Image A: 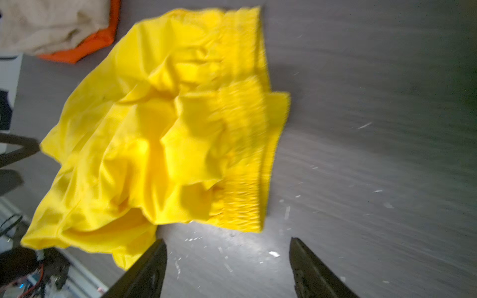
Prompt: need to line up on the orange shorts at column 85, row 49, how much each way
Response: 11.2 in to the left and 4.2 in up in the gripper's own frame.

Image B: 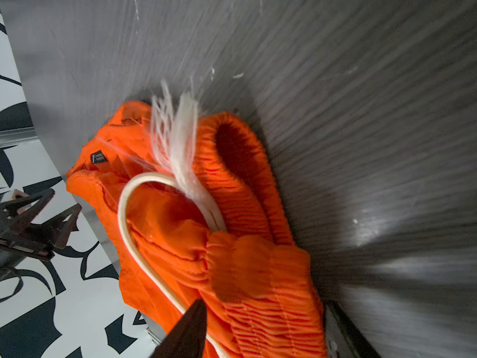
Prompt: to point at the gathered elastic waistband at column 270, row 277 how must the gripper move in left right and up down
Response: That's 0.1 in to the right and 0.7 in up.

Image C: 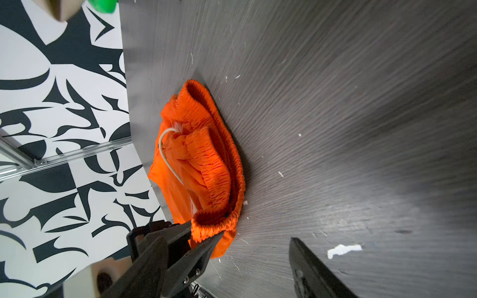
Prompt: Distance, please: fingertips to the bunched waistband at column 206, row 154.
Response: The fingertips are 4.4 in from the bunched waistband at column 206, row 154.

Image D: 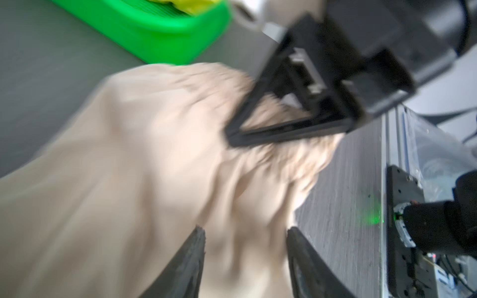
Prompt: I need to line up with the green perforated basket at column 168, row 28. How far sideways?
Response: Close to 3.0 in to the left.

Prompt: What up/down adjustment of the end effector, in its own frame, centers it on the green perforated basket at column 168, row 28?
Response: Should be 4.3 in up.

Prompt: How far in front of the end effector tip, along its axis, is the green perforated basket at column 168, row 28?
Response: Roughly 5.8 in ahead of the tips.

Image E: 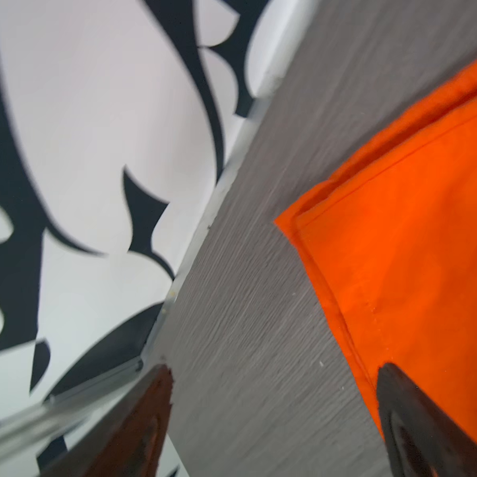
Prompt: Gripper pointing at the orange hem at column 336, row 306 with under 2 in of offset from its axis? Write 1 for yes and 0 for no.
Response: 0

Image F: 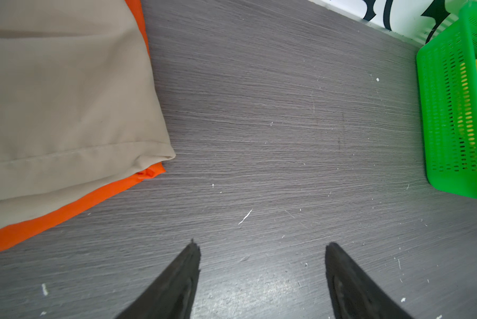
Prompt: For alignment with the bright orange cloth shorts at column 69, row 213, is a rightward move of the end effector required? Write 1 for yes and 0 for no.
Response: 0

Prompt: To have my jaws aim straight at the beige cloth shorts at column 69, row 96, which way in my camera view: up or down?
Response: Up from the camera's view.

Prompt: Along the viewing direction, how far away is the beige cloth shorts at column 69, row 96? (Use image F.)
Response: Depth: 5.1 in.

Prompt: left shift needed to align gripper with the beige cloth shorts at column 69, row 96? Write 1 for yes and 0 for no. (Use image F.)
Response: 1

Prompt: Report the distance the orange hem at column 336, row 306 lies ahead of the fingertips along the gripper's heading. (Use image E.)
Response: 3.5 in forward.

